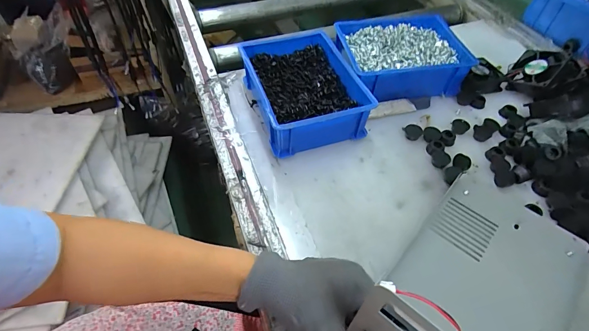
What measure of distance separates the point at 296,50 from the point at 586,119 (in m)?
0.418

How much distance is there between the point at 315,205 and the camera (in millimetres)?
414

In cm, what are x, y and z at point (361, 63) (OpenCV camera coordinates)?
(10.5, -15.9, 51.9)

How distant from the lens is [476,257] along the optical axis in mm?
360

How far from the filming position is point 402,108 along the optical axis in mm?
521

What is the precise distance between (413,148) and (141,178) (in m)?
0.869

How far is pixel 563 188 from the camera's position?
41.0 cm

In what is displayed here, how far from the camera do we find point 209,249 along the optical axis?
0.301 metres

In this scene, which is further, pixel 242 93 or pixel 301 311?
pixel 242 93

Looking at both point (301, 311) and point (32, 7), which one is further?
point (32, 7)

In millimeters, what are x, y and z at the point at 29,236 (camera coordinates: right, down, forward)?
(-204, 55, 255)

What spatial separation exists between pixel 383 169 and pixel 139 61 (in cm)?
102.4

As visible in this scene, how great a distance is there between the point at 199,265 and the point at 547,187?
42.8cm

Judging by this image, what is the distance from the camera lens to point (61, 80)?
1.148 meters

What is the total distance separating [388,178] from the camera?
44.0 centimetres

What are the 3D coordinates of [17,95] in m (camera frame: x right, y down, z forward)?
(-0.957, -0.240, 1.147)

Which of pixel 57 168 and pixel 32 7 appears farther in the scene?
pixel 32 7

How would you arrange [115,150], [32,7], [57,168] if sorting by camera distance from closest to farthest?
1. [57,168]
2. [115,150]
3. [32,7]

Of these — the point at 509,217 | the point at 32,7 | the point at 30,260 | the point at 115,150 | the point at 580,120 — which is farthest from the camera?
the point at 32,7

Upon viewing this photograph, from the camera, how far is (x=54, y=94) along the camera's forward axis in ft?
3.876

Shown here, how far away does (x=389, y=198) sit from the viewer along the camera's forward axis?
0.418 m

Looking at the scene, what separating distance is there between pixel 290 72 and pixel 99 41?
90.9cm

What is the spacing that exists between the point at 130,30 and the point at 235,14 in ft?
1.540
